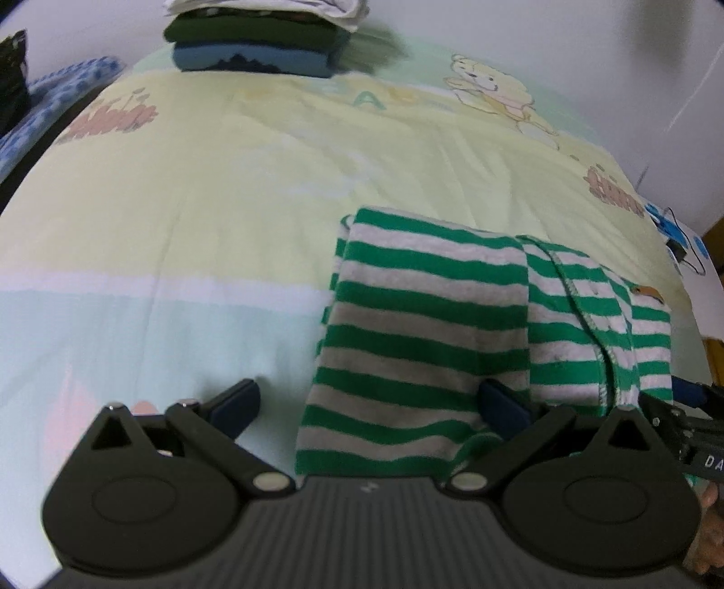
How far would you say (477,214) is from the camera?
24.6 cm

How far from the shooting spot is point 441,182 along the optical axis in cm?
25.7

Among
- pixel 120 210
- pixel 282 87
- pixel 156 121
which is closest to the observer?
pixel 120 210

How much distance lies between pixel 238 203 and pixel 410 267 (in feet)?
0.432

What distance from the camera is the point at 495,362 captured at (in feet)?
0.427

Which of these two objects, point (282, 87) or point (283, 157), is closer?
point (283, 157)

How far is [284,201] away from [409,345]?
0.136 metres

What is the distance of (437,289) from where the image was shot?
0.456ft

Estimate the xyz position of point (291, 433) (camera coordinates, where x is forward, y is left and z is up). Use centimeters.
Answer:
(14.4, 3.8, -6.0)

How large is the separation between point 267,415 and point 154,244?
0.415ft

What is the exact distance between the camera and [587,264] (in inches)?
5.74

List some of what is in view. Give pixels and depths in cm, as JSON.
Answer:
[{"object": "striped garment", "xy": [425, 335], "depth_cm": 13.4}, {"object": "bed", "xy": [190, 235], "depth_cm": 18.4}]

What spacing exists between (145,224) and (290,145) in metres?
0.128

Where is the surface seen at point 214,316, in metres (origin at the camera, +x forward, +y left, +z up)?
(0.163, 0.083, -0.006)

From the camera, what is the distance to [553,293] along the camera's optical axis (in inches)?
5.40

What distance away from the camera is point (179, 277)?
0.554ft

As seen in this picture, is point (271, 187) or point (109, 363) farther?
point (271, 187)

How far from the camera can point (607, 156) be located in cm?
41.3
